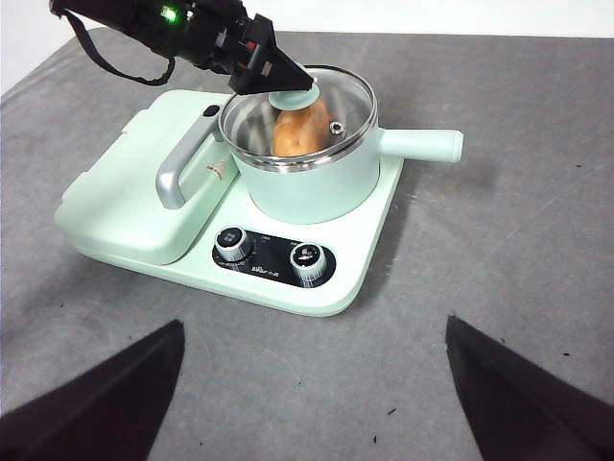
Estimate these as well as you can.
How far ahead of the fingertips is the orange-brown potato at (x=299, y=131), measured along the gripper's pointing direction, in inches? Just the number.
12.9
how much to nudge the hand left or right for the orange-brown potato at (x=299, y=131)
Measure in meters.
left 0.015
